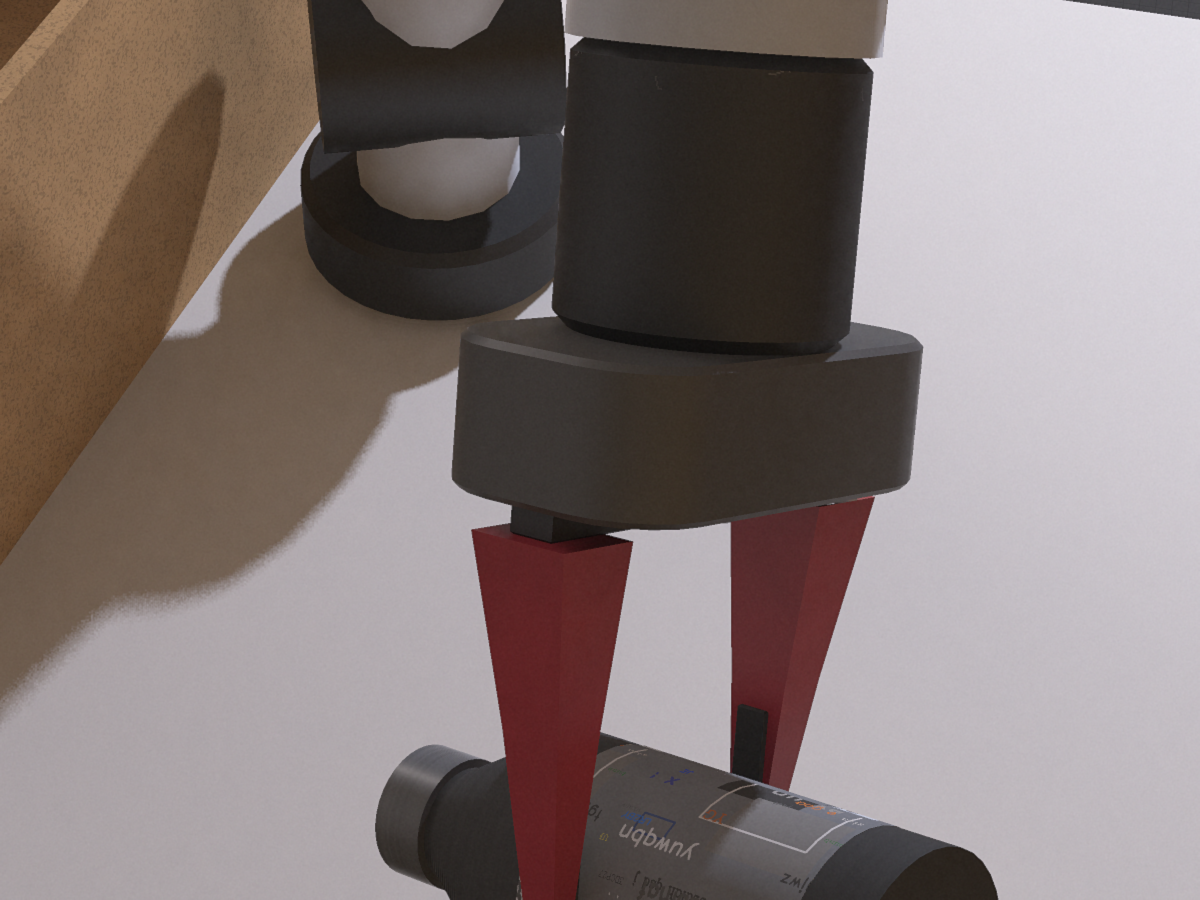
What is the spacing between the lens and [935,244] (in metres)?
1.058

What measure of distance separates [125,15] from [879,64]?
0.357 metres

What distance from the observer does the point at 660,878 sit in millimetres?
525

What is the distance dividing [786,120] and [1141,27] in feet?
2.262

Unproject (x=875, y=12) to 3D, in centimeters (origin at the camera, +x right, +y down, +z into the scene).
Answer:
(5.3, -8.3, 51.2)

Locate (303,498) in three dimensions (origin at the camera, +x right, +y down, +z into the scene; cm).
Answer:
(-10.6, 1.7, 96.3)

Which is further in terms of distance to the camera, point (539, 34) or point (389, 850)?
point (539, 34)

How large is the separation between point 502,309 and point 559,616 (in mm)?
533

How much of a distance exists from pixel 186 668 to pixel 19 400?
0.355ft

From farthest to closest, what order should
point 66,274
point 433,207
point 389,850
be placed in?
point 433,207 → point 66,274 → point 389,850

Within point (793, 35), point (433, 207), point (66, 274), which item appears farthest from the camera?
point (433, 207)

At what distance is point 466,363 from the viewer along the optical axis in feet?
1.686

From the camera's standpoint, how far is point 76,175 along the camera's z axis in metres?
0.910

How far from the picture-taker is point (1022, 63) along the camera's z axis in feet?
3.722

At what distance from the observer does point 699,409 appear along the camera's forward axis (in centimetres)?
49.5

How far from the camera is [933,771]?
34.86 inches

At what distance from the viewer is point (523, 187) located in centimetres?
102.5

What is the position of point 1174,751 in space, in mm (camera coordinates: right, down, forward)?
(191, 100, 892)

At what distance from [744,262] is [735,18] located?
0.045m

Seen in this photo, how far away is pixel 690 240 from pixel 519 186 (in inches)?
20.73

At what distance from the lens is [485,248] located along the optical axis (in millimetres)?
1002

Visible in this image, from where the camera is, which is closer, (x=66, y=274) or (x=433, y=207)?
(x=66, y=274)
